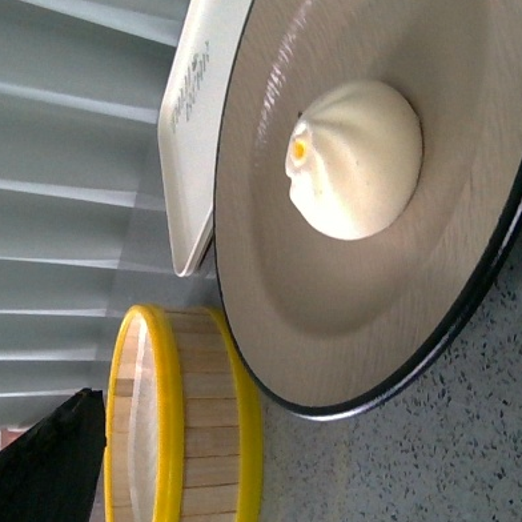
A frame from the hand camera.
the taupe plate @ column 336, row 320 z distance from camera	21.1 cm
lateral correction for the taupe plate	right
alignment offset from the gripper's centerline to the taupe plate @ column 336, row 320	2.0 cm to the right and 4.8 cm down
